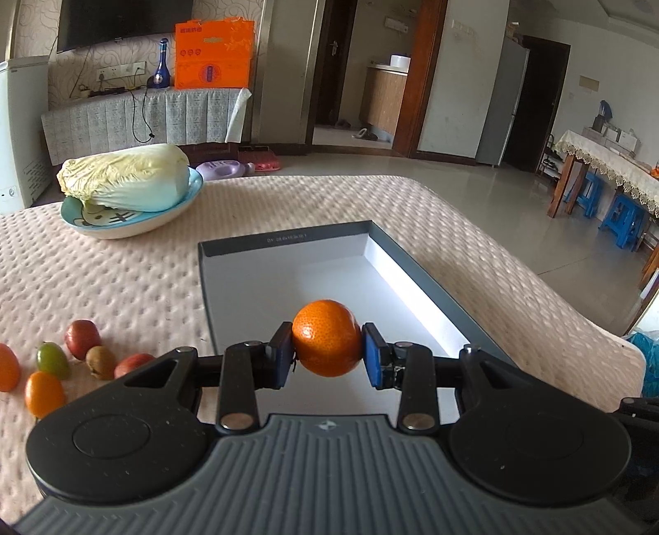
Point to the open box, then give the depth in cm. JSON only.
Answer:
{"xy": [288, 243], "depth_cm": 28.1}

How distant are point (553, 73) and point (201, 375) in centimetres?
452.1

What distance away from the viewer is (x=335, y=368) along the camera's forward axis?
12.7 cm

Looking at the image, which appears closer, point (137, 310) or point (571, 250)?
point (137, 310)

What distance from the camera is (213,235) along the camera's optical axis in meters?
0.328

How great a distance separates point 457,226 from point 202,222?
1.172 feet

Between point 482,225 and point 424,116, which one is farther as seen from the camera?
point 424,116

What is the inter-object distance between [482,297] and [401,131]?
2.572 m

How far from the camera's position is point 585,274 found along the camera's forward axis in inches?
57.71

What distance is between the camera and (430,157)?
262.9 centimetres

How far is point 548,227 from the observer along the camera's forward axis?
193.1 cm

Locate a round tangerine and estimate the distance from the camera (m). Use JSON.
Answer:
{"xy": [327, 338], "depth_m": 0.127}

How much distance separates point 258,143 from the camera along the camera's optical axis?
1966 millimetres

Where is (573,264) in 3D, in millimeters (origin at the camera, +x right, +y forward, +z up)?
(1598, 1537, -40)

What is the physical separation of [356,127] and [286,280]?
341.8 centimetres

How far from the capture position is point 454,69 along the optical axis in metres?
2.131

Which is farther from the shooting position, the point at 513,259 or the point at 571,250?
the point at 571,250

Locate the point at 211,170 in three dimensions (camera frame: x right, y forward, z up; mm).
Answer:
(-600, 1462, 449)

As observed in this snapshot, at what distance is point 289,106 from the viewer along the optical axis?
1.897m
